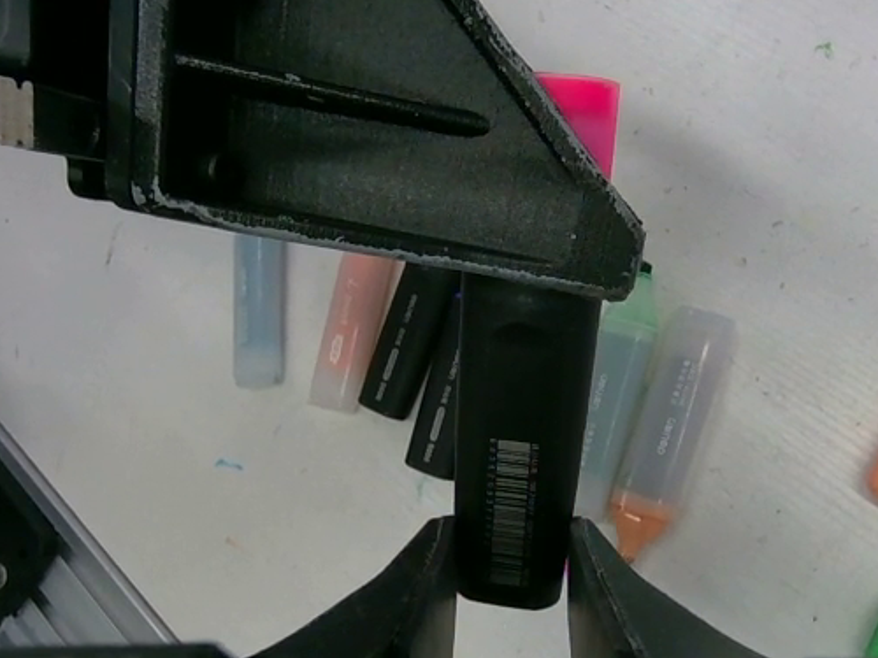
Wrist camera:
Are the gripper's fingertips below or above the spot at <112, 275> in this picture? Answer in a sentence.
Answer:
The gripper's fingertips appear below the spot at <112, 275> in the picture.
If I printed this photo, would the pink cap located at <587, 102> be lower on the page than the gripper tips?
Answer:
No.
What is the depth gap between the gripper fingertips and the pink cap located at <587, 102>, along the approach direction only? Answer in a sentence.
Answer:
Ignoring sideways offset, the pink cap located at <587, 102> is ahead of the fingertips along the tool axis by 37 mm.
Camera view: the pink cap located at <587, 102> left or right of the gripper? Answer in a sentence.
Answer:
In the photo, the pink cap located at <587, 102> is found to the right of the gripper.
